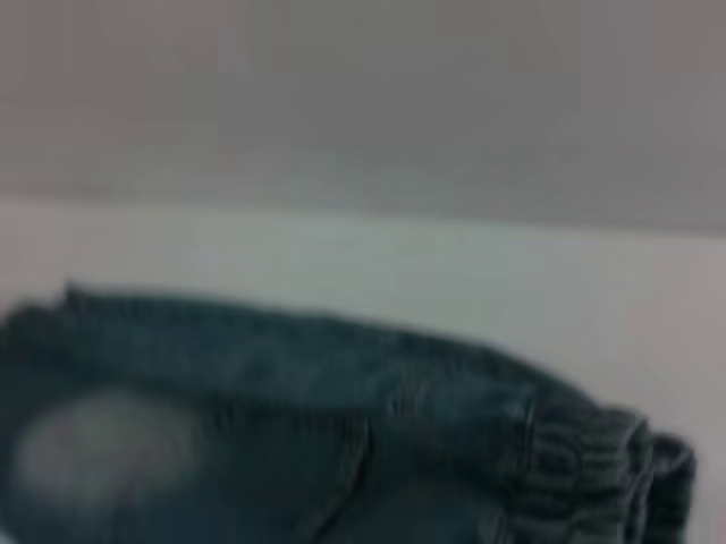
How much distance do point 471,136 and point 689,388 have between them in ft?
0.606

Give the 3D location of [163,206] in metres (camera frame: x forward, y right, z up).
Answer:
(0.632, -0.190, 0.061)

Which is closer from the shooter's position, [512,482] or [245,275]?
[512,482]

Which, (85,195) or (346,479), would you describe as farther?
(85,195)

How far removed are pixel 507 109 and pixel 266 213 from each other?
244 millimetres

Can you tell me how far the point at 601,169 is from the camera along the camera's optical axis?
390 millimetres

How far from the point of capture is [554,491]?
0.846ft

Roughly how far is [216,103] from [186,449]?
0.245 metres

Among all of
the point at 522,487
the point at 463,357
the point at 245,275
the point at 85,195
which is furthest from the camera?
the point at 85,195

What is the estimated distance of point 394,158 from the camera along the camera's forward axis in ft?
1.489

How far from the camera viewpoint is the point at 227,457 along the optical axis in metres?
0.368

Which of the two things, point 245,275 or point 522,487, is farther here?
point 245,275

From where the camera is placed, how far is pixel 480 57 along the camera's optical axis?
0.366m

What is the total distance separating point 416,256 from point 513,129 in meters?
0.107

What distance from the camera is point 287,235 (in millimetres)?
528

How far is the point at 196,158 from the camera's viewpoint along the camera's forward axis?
1.833 feet

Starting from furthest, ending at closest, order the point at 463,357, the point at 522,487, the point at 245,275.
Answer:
1. the point at 245,275
2. the point at 463,357
3. the point at 522,487

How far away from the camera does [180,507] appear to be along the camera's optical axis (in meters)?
0.354

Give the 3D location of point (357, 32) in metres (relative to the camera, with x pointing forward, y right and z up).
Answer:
(0.386, -0.007, 0.135)

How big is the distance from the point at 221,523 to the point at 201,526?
11mm

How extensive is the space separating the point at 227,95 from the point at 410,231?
15.9cm

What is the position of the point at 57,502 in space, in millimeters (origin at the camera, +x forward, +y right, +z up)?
(381, -172, -126)

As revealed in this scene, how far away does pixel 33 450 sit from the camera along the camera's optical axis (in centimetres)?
41.1
